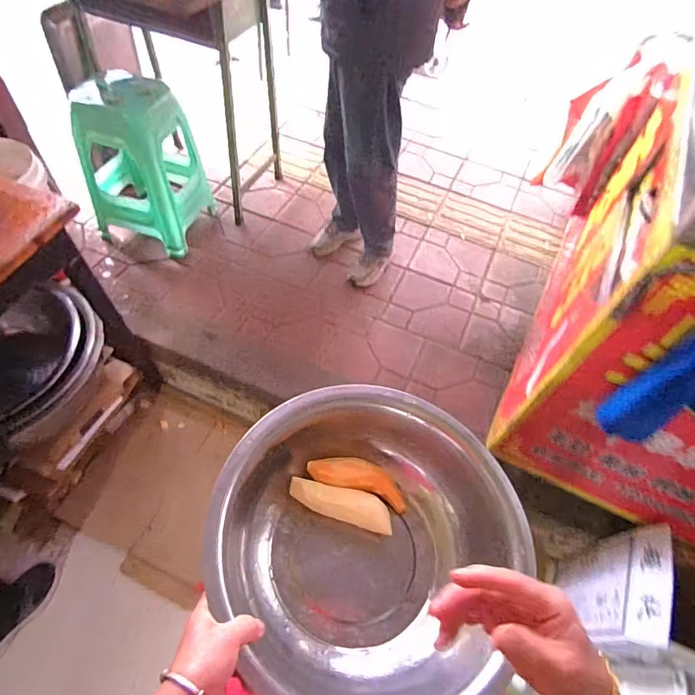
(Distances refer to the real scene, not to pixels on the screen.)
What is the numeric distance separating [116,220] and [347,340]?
89.6 cm

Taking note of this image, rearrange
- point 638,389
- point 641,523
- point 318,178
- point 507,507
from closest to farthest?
1. point 507,507
2. point 638,389
3. point 641,523
4. point 318,178

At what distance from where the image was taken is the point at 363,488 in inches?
23.14

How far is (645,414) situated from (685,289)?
23.9 centimetres

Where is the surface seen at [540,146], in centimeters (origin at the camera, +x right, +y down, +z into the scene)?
(95.7, -97.3, 227.8)

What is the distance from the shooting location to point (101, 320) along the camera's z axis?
1254 millimetres

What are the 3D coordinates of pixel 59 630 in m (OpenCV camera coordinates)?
(-0.806, 0.792, 1.083)

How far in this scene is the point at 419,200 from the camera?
77.24 inches

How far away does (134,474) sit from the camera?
1.33 meters

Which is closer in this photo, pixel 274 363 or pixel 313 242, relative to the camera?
pixel 274 363

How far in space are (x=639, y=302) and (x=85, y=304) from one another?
131.2 cm

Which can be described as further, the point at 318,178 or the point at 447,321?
the point at 318,178

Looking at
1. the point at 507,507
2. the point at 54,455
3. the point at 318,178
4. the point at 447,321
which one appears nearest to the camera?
the point at 507,507

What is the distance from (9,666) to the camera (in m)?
1.01

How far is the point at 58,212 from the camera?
98.0 centimetres

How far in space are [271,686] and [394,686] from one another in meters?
0.16

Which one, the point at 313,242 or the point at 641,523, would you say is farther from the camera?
the point at 313,242

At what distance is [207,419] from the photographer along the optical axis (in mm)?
1462

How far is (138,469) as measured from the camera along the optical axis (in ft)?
4.41

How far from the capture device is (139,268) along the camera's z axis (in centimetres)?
157.4

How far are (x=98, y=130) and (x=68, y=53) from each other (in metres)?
0.31

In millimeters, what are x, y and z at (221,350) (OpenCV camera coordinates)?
(-420, 20, 1424)

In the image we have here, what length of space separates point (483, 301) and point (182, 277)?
3.621 feet
